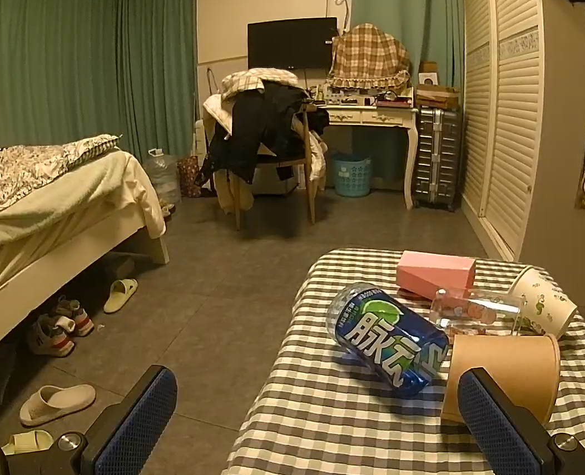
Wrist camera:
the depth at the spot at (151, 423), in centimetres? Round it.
8cm from the camera.
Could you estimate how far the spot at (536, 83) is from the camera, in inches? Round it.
41in, roughly.
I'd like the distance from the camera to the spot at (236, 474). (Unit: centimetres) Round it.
About 21cm.
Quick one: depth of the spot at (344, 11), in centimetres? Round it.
230cm, roughly.
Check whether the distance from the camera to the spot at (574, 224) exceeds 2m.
Nope
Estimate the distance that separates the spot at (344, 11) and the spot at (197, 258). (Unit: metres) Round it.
~2.19m
